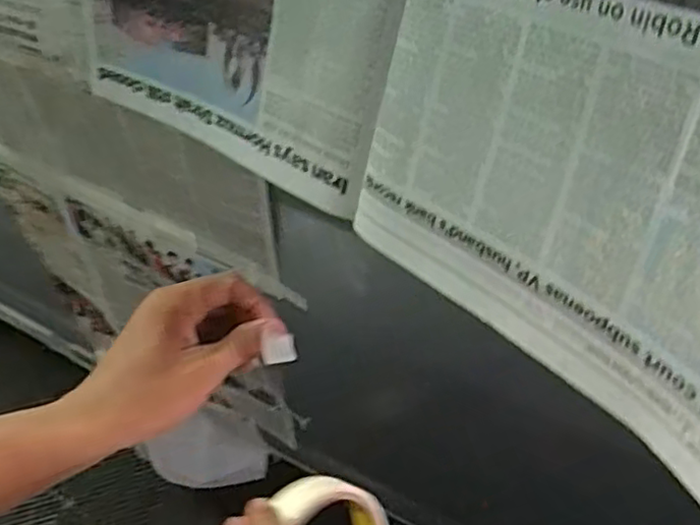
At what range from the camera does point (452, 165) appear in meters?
0.37

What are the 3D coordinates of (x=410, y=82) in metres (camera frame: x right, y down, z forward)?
(0.036, -0.107, 0.391)

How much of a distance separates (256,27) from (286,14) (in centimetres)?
3.0

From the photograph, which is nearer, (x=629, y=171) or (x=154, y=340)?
(x=629, y=171)

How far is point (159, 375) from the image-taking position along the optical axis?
0.41 metres

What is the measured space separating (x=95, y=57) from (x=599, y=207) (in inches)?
19.04

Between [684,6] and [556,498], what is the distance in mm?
1053

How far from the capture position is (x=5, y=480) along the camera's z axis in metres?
0.38

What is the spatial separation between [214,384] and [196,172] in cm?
31.8

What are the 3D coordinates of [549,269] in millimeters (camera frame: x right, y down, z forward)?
(102, 3, 334)

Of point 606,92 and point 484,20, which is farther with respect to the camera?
point 484,20

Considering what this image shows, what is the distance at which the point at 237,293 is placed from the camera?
1.460 feet

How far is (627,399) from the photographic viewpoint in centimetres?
30.8

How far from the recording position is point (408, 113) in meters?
0.40

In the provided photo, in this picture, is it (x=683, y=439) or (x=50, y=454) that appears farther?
(x=50, y=454)

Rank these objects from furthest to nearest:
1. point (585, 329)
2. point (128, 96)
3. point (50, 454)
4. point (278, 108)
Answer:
1. point (128, 96)
2. point (278, 108)
3. point (50, 454)
4. point (585, 329)

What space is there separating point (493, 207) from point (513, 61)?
76 mm

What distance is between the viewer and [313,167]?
1.548 ft

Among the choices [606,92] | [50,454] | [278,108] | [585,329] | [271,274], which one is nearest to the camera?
[606,92]

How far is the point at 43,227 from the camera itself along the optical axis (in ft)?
3.17

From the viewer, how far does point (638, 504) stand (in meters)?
1.07

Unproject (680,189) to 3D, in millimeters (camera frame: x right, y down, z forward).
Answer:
(133, -29, 264)

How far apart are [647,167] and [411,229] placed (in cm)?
16.2
